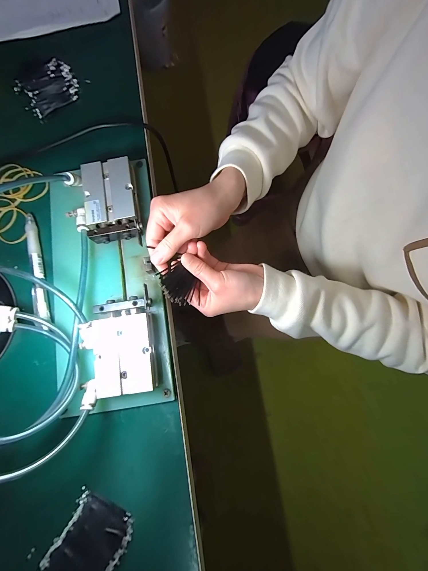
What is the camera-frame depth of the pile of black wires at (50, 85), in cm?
29.9
